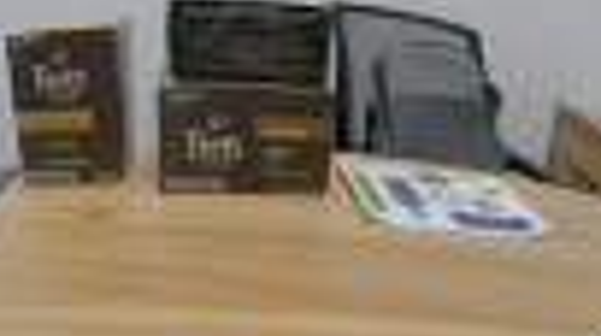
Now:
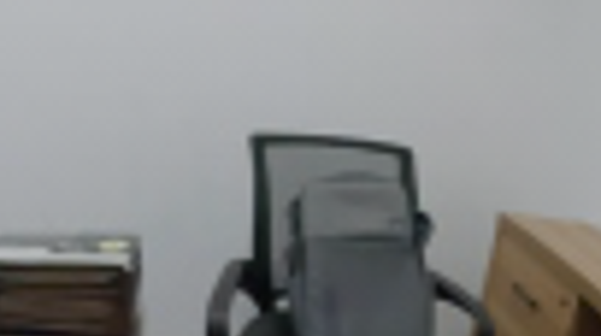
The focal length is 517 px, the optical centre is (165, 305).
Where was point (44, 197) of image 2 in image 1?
hidden
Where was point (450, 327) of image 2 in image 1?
hidden
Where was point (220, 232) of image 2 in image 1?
hidden
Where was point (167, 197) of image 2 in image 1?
hidden
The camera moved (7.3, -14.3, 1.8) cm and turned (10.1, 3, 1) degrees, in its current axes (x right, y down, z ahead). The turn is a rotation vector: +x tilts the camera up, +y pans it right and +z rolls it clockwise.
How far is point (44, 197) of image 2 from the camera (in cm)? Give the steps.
Same point in image 1: hidden, so can't triangulate
Depth by eye ≈ 168.0 cm
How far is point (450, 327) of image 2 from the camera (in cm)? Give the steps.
Same point in image 1: hidden, so can't triangulate
Depth by eye ≈ 173.3 cm
